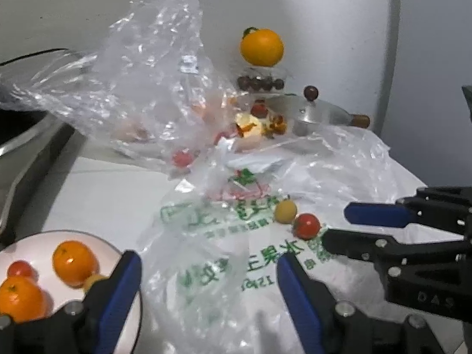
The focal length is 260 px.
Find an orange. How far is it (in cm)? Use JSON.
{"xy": [262, 46], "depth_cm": 49.2}
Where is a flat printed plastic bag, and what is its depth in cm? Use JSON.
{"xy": [234, 270], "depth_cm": 23.5}
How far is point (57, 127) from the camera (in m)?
0.339
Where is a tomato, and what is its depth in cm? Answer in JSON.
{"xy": [306, 225], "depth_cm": 25.9}
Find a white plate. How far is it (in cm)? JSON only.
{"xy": [48, 236], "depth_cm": 22.2}
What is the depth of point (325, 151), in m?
0.292
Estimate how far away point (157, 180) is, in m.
0.363
